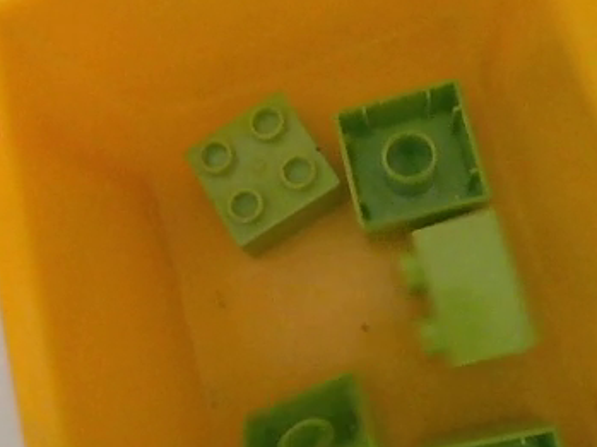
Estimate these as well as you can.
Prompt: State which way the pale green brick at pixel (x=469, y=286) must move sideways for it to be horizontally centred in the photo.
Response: left

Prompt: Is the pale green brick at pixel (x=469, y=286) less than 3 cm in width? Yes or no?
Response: Yes

